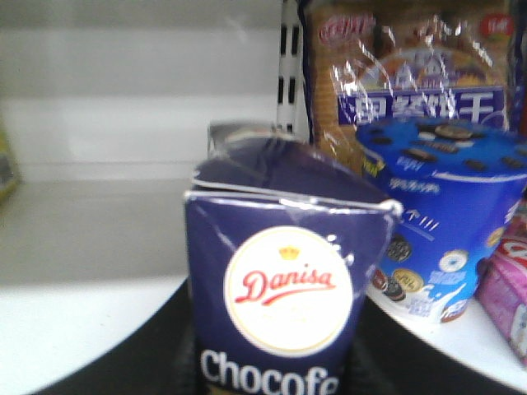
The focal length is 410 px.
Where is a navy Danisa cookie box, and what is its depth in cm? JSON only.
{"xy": [290, 234], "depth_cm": 6.9}
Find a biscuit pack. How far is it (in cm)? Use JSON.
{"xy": [383, 58], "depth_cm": 32.2}
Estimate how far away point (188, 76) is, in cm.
39.6
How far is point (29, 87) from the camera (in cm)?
38.6
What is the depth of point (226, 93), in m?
0.407
